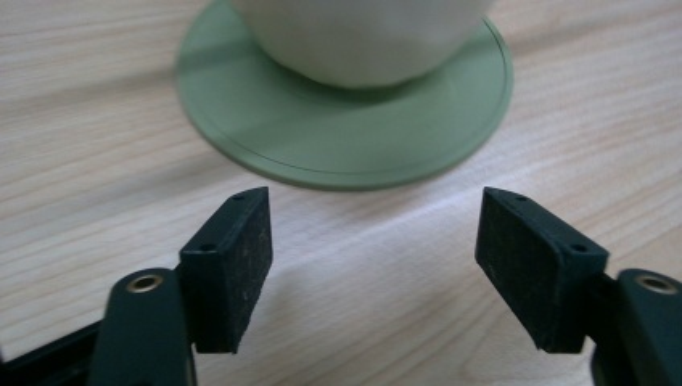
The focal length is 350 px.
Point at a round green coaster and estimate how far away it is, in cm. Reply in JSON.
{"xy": [322, 137], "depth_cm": 14.1}
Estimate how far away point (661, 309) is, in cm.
5.5
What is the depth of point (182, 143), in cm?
14.2
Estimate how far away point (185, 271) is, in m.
0.066
